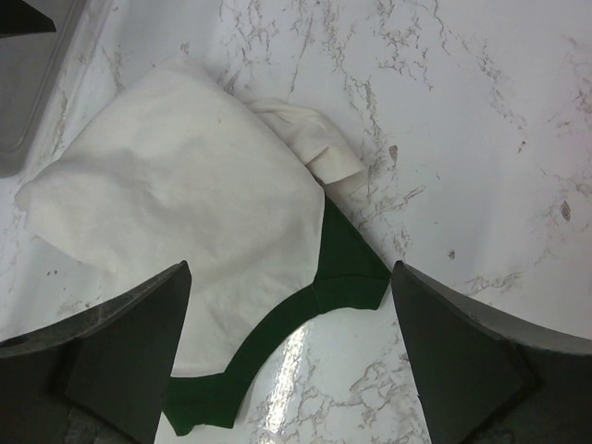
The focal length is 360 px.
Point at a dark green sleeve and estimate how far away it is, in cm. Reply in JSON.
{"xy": [343, 273], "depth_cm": 28.8}
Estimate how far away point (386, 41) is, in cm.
32.4
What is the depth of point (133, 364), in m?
0.099
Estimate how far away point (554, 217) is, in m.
0.251
